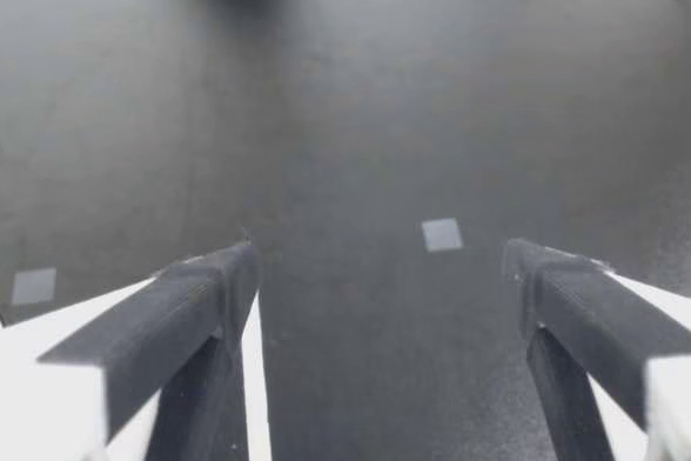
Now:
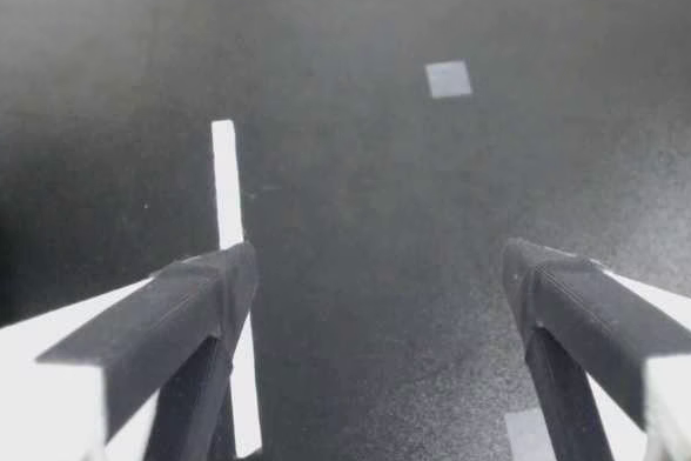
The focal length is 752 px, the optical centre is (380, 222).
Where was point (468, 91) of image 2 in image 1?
[459, 244]
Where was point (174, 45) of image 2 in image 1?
[207, 201]
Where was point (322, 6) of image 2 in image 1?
[334, 168]
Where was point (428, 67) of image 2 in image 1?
[423, 224]
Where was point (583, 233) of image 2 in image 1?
hidden
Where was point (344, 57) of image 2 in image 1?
[353, 212]
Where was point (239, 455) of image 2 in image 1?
out of view
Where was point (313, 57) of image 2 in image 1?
[325, 212]
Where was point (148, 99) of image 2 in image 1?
[183, 247]
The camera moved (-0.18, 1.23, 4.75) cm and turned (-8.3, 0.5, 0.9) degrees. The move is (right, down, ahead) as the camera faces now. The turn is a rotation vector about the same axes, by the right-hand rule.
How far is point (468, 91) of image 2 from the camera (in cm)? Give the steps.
Same point in image 1: (459, 244)
Lens distortion: small
Corrected for the turn = (459, 244) rotated by (8.3, -0.5, -0.9) degrees = (452, 133)
Shift in y = 133 − 91 = 42 px
Pixels from centre = 133 − 222 = -89 px
Depth = (focal length × move down − pixels from centre × move ahead) / shift = (752 × 1.23 − (-89) × 4.75) / 42 = (924.96 − (-422.75)) / 42 = 1347.71 / 42 = 32.1 cm
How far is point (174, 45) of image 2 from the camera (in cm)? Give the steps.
Same point in image 1: (207, 201)
Lens distortion: small
Corrected for the turn = (207, 201) rotated by (8.3, -0.5, -0.9) degrees = (196, 93)
Shift in y = 93 − 45 = 48 px
Pixels from centre = 93 − 222 = -129 px
Depth = (focal length × move down − pixels from centre × move ahead) / shift = (752 × 1.23 − (-129) × 4.75) / 48 = (924.96 − (-612.75)) / 48 = 1537.71 / 48 = 32.0 cm
